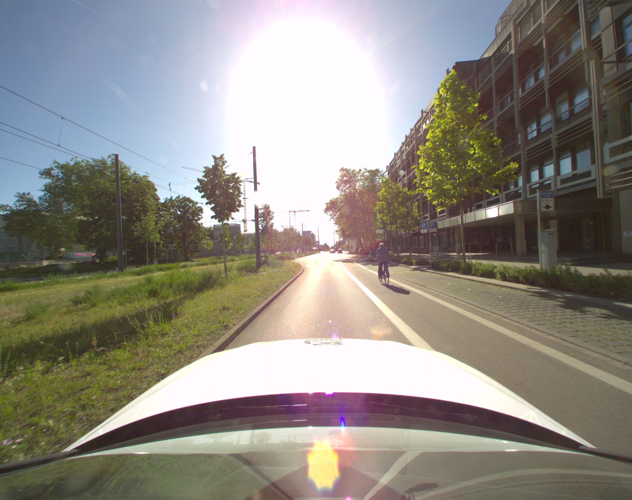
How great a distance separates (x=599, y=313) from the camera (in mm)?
4765

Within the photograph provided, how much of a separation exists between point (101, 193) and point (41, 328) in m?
44.2

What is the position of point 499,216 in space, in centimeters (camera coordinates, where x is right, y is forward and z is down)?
(1191, 1568, -210)

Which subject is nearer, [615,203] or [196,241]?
[615,203]

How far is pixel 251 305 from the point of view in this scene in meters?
6.31

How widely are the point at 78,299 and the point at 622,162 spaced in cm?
2163

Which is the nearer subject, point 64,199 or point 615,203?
point 615,203

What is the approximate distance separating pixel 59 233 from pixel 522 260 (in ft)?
214

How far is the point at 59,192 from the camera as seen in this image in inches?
1626

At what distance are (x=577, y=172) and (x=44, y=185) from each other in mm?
77811

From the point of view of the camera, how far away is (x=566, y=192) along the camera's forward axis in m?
15.9

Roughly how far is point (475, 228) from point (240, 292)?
86.4ft

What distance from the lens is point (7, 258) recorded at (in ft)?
238

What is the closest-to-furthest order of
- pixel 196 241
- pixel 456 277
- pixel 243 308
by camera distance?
pixel 243 308, pixel 456 277, pixel 196 241

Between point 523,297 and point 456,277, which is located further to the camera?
point 456,277

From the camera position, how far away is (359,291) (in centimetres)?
852

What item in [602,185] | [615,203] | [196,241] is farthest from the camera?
[196,241]

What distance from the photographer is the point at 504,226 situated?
2345 cm

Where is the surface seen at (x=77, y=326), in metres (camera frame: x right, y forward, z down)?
(-5.11, 4.96, 1.60)

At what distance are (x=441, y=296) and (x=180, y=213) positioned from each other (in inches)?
2563

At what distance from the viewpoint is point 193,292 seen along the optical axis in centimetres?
885

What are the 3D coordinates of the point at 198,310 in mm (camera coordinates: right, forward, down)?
(-2915, 5631, 1450)

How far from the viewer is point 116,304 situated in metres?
7.28
